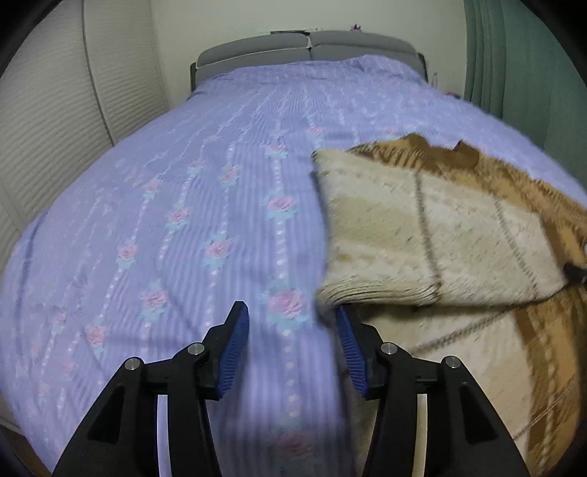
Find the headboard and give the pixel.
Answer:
(305,48)

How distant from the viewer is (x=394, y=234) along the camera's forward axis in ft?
0.460

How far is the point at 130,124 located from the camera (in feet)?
3.841

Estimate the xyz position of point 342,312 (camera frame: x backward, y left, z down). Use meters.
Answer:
(-0.105, -0.025, 0.030)

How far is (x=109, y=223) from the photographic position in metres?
0.208

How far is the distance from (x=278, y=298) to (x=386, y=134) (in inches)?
10.14

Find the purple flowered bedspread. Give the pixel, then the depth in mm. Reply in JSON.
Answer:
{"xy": [183, 184], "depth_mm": 224}

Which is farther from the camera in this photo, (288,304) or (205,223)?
(205,223)

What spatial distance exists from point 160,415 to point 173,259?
4.61 inches

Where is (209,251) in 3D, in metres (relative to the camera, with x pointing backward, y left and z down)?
(-0.164, 0.061, 0.002)

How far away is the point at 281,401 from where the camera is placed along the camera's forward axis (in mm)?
99

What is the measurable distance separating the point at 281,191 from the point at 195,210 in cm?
8.1

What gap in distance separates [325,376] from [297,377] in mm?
15

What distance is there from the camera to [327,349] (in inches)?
4.42

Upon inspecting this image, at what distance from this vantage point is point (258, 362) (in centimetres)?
11.3

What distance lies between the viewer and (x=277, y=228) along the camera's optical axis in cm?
17.0

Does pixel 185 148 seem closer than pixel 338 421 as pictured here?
No

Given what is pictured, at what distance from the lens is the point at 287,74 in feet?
3.166

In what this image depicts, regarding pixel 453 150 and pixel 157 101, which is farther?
pixel 157 101
